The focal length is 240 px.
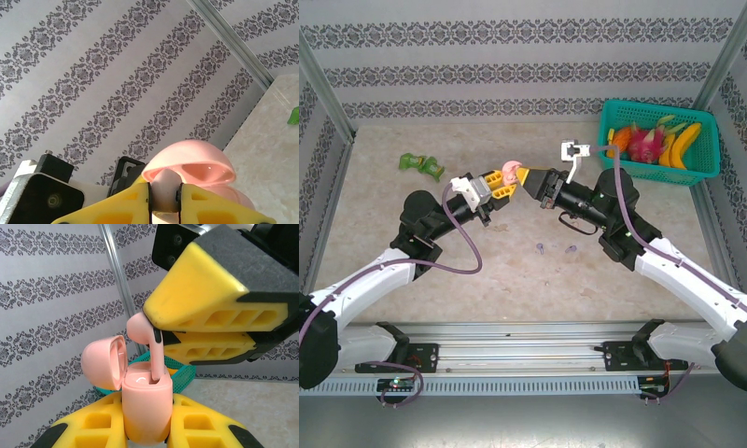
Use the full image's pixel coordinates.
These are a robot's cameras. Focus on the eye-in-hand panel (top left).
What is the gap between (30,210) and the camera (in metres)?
0.137

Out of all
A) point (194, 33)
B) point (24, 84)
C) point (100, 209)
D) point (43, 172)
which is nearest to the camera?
point (100, 209)

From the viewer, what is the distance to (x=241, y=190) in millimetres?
577

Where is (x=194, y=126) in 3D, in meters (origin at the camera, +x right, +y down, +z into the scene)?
(0.152, 0.049, 0.782)

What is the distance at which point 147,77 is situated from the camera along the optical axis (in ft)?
2.397

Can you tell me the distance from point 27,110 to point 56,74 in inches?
4.58

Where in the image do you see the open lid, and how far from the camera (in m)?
(189, 168), 0.107 m

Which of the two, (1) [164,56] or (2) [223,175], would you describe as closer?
(2) [223,175]

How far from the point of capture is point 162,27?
73.6cm

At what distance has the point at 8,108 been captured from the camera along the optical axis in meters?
0.629

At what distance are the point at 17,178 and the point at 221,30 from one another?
2.519 ft

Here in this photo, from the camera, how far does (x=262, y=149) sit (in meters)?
0.615

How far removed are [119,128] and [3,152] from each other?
0.302 metres

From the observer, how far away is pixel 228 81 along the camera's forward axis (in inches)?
31.98

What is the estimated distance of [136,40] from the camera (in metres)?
0.716

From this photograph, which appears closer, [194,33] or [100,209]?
[100,209]

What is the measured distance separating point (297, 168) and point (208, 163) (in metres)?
0.503

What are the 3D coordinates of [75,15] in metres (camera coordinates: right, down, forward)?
(-0.203, -0.267, 0.664)
